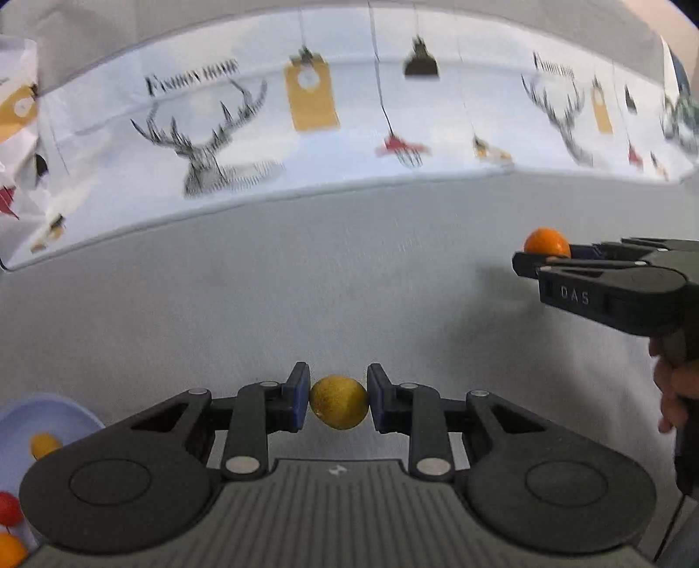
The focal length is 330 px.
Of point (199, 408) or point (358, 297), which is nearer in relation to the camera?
point (199, 408)

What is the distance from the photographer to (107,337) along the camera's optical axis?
208 millimetres

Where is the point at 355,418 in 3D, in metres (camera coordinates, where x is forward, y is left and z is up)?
(0.127, -0.006, -0.052)

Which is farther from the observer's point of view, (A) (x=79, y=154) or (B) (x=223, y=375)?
(A) (x=79, y=154)

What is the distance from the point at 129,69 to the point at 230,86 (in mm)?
149

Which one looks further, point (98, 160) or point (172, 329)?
point (98, 160)

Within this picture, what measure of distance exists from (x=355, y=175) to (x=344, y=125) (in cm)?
10.6

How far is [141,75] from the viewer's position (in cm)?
29.3

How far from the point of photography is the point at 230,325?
22.2 centimetres

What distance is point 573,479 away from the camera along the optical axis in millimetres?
46

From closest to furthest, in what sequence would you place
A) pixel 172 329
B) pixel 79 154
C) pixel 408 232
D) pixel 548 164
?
pixel 172 329
pixel 408 232
pixel 79 154
pixel 548 164

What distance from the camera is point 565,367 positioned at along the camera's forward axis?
0.196 metres

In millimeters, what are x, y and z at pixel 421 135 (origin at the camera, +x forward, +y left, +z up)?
(405, -112, 217)

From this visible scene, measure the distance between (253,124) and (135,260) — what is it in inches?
9.30

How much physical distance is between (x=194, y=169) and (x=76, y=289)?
0.664ft

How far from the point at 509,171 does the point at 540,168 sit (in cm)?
7.2

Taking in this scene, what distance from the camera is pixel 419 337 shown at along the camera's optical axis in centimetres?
21.7

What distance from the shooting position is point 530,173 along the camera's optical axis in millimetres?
369

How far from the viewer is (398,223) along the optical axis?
293 mm

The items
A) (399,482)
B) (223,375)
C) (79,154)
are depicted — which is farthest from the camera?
(79,154)

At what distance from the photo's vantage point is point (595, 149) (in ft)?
1.470

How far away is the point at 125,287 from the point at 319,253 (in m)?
0.176

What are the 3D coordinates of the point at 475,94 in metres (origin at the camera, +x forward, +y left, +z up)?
(0.406, -0.209, 0.307)
